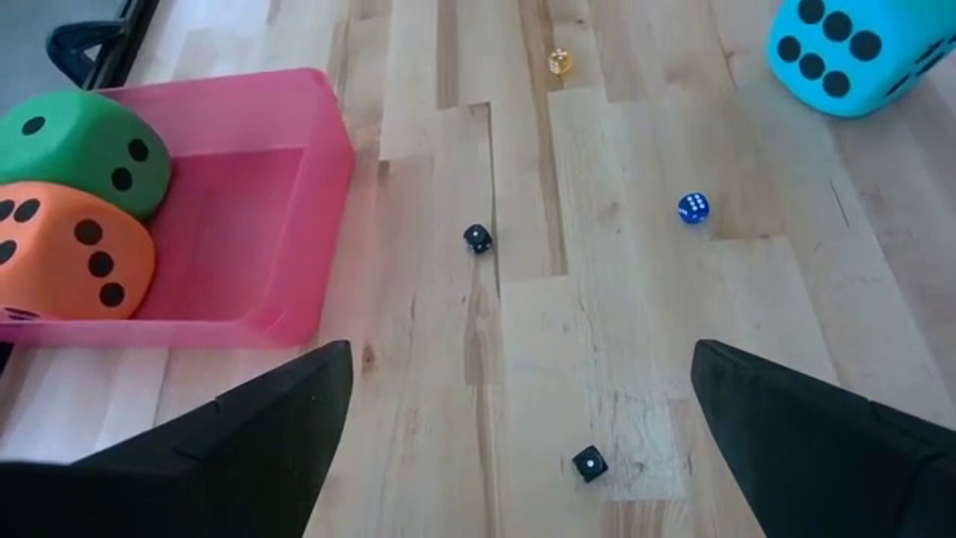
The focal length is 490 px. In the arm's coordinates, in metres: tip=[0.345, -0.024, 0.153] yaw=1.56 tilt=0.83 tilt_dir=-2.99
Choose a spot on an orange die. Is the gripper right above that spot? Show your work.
Orange die: at (78, 251)
Where the gripper would land: (556, 451)
Gap right in the image ≈ -0.284 m
Gap up in the image ≈ 0.113 m
Image right, in the arm's axes = (cos(yaw), sin(yaw)) = (cos(1.56), sin(1.56)) = (0.011, 1.000)
Image up, in the arm's axes = (-sin(yaw), cos(yaw)) = (-1.000, 0.011)
Move = gap right × image right + gap up × image up = -0.284 × (0.011, 1.000) + 0.113 × (-1.000, 0.011) = (-0.116, -0.283) m
Target = tip + move = (0.345, -0.024) + (-0.116, -0.283) = (0.229, -0.307) m
Length of the move = √((-0.116)² + (-0.283)²) = 0.306 m
Lined up (within 0.02 m)? 0.306 ≥ 0.02, so no
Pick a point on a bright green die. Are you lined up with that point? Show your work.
Bright green die: at (78, 142)
Where the gripper would land: (556, 451)
Gap right in the image ≈ -0.301 m
Gap up in the image ≈ 0.190 m
Image right, in the arm's axes = (cos(yaw), sin(yaw)) = (cos(1.56), sin(1.56)) = (0.011, 1.000)
Image up, in the arm's axes = (-sin(yaw), cos(yaw)) = (-1.000, 0.011)
Move = gap right × image right + gap up × image up = -0.301 × (0.011, 1.000) + 0.190 × (-1.000, 0.011) = (-0.193, -0.299) m
Target = tip + move = (0.345, -0.024) + (-0.193, -0.299) = (0.152, -0.323) m
Length of the move = √((-0.193)² + (-0.299)²) = 0.356 m
Lined up (within 0.02 m)? 0.356 ≥ 0.02, so no
